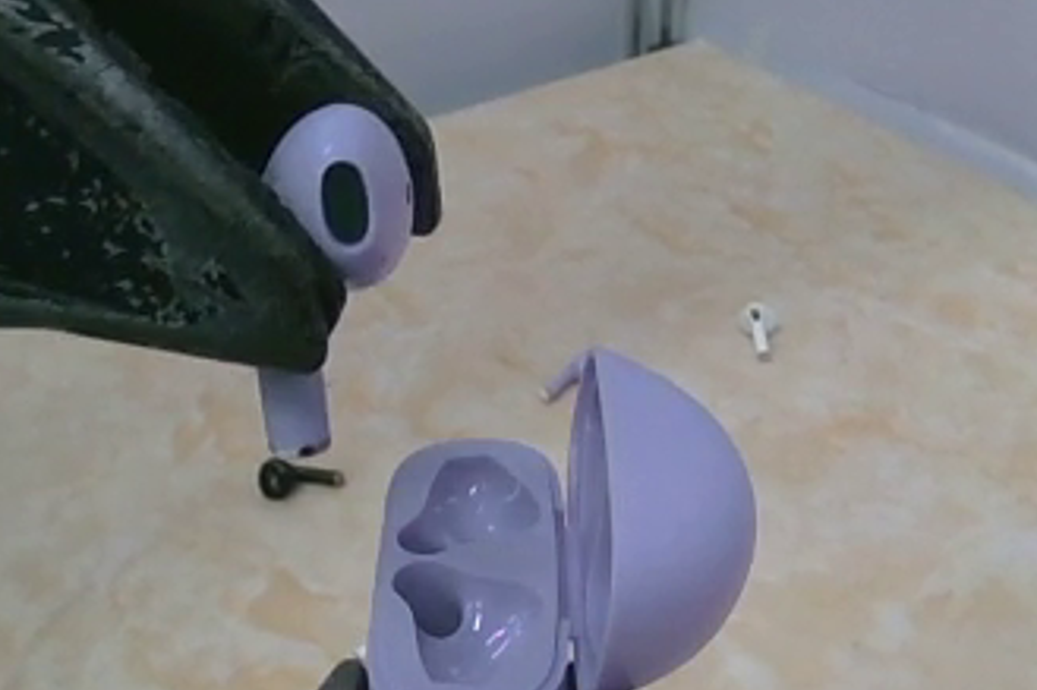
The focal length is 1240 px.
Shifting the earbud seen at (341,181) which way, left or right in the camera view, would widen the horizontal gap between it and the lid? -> Left.
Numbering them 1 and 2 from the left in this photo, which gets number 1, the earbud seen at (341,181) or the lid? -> The earbud.
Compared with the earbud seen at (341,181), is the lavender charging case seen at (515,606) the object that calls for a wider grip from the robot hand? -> Yes.
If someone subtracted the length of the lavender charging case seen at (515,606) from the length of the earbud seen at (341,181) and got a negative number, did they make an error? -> No.
